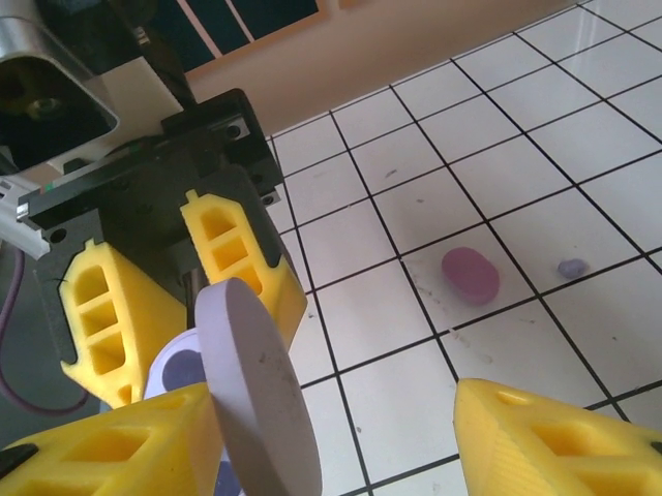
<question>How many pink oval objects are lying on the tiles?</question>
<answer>Just one.</answer>
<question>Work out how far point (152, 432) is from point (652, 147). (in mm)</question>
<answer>534</answer>
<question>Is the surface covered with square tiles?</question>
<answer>Yes, it is covered with square tiles.</answer>
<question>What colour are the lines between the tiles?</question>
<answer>The lines between the tiles are black.</answer>
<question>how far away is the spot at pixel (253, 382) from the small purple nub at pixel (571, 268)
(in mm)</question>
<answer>366</answer>
